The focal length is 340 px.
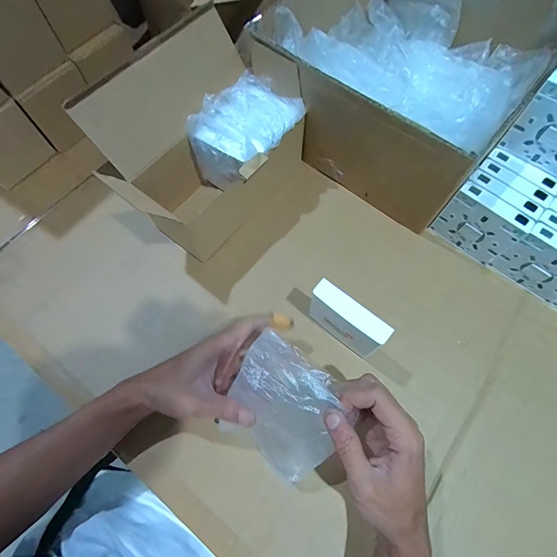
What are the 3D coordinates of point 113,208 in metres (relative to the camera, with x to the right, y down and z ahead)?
(-0.242, -0.102, 0.492)

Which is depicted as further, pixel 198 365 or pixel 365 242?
pixel 365 242

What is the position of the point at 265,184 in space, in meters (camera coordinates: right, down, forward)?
(-0.019, -0.139, 0.497)

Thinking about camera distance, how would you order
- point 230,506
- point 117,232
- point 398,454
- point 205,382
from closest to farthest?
point 398,454
point 205,382
point 230,506
point 117,232

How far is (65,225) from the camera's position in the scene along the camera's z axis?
18.88 inches

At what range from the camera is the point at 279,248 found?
17.79 inches

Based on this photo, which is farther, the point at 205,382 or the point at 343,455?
the point at 205,382

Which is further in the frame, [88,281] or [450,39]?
[450,39]

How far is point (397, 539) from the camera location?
0.26 m

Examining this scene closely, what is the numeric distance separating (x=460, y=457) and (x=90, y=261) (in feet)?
1.68

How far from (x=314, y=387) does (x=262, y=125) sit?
0.989 feet

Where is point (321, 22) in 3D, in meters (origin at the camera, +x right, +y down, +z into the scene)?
(0.062, -0.370, 0.487)

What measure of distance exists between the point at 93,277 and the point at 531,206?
0.54 metres

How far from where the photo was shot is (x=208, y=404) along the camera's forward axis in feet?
0.98

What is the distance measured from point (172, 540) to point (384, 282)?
393 mm

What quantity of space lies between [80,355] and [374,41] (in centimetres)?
64.3

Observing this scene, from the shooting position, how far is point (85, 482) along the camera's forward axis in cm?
41.5

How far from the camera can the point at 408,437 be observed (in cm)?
26.7

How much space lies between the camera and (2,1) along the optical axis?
384 millimetres

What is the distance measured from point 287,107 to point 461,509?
48.7cm

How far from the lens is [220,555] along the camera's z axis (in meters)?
0.33

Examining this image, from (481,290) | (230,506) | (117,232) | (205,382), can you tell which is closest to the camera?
(205,382)

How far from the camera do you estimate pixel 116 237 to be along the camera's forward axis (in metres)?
0.47
